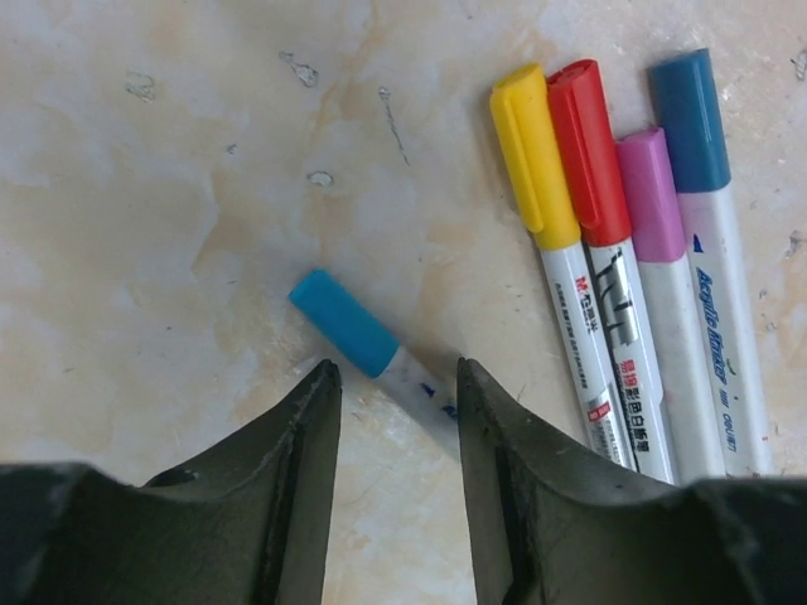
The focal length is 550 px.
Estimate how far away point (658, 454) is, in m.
0.148
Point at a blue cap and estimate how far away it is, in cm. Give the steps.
Pixel: (681, 78)
Edges: (677, 57), (702, 192)
Size in the image = sqrt((702 - 677)^2 + (192 - 57)^2) = 137 px
Real size: about 3.0 cm
Distance from the camera = focal length * real size / size in the image = 550 * 3.0 / 137 = 12.0 cm
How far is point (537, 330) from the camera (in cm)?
14.8
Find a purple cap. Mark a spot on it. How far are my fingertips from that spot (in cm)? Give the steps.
Where the fingertips would meet: pixel (398, 373), depth: about 14.9 cm
Purple cap: pixel (639, 150), depth: about 12.3 cm
Forward = object depth - fingertip depth = 12.3 - 14.9 = -2.6 cm
Right of the fingertips: about 5.5 cm
Down from the fingertips: about -5.4 cm
Total distance = sqrt(forward^2 + right^2 + down^2) = sqrt((-2.6)^2 + 5.5^2 + (-5.4)^2) = 8.1 cm
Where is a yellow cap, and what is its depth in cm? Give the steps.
Pixel: (517, 100)
Edges: (513, 73), (553, 248)
Size in the image = sqrt((553 - 513)^2 + (248 - 73)^2) = 180 px
Real size: about 4.0 cm
Distance from the camera = focal length * real size / size in the image = 550 * 4.0 / 180 = 12.2 cm
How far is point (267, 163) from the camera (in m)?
0.134
